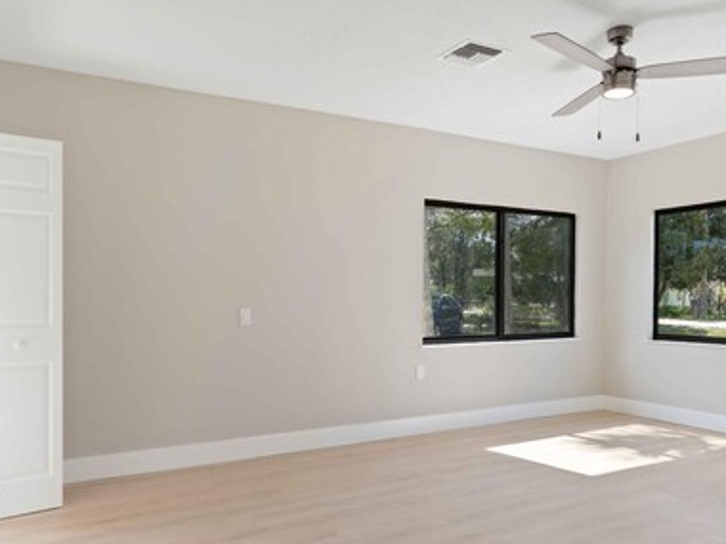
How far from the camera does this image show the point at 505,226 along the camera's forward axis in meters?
6.34

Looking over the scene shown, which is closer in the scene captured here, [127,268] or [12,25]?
[12,25]

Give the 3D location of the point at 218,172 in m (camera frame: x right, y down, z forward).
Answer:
(-1.03, -0.71, 4.93)

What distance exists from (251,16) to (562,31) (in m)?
1.69

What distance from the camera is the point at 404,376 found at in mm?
5626

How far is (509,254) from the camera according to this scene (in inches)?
251

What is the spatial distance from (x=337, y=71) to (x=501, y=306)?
290cm

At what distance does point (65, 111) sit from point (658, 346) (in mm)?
5376

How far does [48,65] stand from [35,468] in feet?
8.12

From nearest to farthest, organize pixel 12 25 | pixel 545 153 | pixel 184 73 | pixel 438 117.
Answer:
pixel 12 25, pixel 184 73, pixel 438 117, pixel 545 153

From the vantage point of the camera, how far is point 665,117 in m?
5.25

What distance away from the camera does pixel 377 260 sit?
5548 mm

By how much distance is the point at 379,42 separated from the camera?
394 centimetres

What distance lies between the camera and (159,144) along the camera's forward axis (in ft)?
15.6

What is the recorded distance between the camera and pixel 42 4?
3589 mm

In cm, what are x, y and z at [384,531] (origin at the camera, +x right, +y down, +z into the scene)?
(11, 133, 329)

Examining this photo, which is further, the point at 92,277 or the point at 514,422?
the point at 514,422

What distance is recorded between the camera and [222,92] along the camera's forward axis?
192 inches

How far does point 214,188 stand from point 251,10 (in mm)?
1600

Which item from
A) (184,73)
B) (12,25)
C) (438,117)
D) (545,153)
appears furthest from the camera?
(545,153)

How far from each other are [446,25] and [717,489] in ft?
10.5

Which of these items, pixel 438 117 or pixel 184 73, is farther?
pixel 438 117

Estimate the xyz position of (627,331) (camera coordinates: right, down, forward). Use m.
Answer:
(2.71, 0.61, 6.55)
